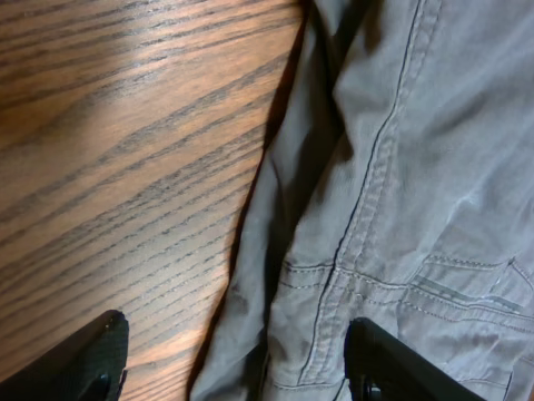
The distance separating the grey cloth at (419, 227) from the fingertips is 93 mm.
